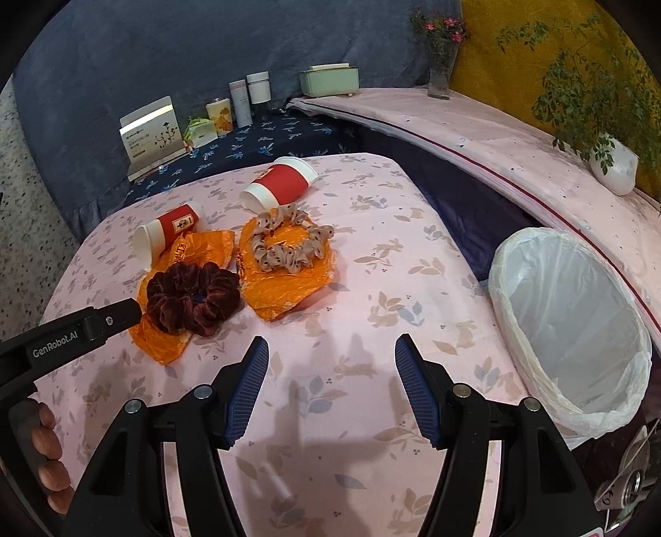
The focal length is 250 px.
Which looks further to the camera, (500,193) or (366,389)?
(500,193)

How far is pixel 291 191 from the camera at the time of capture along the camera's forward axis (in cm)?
30.6

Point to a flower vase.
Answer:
(440, 61)

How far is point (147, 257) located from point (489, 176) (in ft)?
1.560

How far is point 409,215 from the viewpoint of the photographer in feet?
0.916

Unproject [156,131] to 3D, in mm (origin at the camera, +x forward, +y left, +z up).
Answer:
(619, 604, 504)

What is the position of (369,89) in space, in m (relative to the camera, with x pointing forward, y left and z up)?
(0.815, -0.148, 0.751)

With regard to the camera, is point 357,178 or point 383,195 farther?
point 357,178

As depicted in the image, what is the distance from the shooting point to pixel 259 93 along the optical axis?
735mm

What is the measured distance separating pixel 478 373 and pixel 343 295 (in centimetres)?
12.8

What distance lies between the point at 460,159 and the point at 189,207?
0.411 meters

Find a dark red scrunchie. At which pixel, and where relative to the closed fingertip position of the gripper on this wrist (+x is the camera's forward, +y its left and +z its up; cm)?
(191, 298), offset (6.8, 12.2, 1.9)

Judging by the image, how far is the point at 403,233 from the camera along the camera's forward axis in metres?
0.262

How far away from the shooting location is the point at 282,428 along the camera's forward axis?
0.481ft

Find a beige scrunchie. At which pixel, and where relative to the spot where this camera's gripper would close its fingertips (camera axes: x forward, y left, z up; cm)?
[289,243], offset (10.0, 3.9, 6.7)

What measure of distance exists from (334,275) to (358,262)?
0.090 feet

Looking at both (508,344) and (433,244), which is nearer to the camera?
(508,344)

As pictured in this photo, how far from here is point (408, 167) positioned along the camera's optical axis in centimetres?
65.4

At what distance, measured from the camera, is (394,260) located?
9.43 inches

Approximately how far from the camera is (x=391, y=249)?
0.818ft

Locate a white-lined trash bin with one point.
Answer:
(574, 331)
